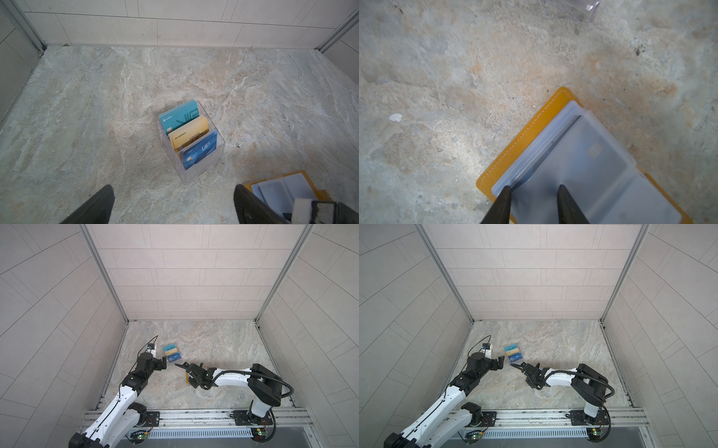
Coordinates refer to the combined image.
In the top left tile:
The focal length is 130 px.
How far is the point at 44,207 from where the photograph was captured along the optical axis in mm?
213

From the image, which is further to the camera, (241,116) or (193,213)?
(241,116)

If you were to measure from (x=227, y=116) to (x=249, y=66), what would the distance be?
10.28 inches

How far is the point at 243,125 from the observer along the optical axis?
0.34 metres

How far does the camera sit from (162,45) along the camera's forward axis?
0.51 metres

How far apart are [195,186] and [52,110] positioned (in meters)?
0.37

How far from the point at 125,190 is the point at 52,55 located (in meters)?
0.46

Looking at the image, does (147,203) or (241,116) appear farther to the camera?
(241,116)

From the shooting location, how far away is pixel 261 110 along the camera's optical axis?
14.60 inches

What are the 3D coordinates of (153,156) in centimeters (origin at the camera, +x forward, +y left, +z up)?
(27.3, 4.3, -7.5)

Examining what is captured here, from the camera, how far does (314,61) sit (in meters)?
0.54

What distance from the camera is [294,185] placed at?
0.865 feet

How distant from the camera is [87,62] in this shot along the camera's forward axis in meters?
0.40

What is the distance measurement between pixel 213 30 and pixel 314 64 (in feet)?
1.49

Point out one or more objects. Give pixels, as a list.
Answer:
- clear stand (202,170)

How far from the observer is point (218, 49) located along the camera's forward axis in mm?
512

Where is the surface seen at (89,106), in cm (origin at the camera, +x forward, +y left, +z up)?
(31.8, 21.2, 2.9)

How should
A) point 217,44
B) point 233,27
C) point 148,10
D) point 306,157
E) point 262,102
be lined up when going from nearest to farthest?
point 306,157 < point 262,102 < point 148,10 < point 233,27 < point 217,44
